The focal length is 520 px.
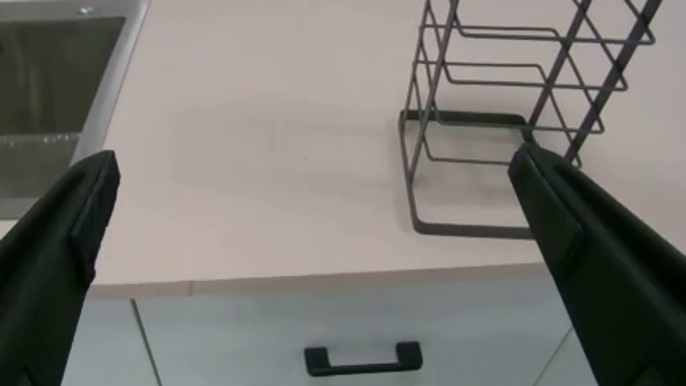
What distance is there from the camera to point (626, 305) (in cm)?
9.4

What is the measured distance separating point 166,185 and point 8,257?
36.9 cm

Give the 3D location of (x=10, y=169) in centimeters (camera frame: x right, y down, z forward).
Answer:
(-47.5, -3.3, 69.9)

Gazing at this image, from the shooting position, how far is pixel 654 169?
502 millimetres

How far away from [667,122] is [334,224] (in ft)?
1.21

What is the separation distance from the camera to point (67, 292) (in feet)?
0.30

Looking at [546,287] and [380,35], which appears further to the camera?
[380,35]

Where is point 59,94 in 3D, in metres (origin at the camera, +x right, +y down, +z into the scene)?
(-0.412, -0.143, 0.721)

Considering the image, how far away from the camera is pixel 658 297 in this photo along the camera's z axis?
88mm

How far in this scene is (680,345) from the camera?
3.17 inches

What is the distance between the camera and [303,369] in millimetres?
489

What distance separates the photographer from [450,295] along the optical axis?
434 mm

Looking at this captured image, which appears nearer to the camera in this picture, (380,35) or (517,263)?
(517,263)

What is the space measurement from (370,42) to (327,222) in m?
0.32

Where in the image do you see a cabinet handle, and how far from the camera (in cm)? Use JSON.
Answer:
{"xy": [364, 369], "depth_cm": 48.0}

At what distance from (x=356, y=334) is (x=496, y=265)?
13.4 centimetres

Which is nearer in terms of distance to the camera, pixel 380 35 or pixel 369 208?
pixel 369 208

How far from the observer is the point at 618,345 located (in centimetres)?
9.6
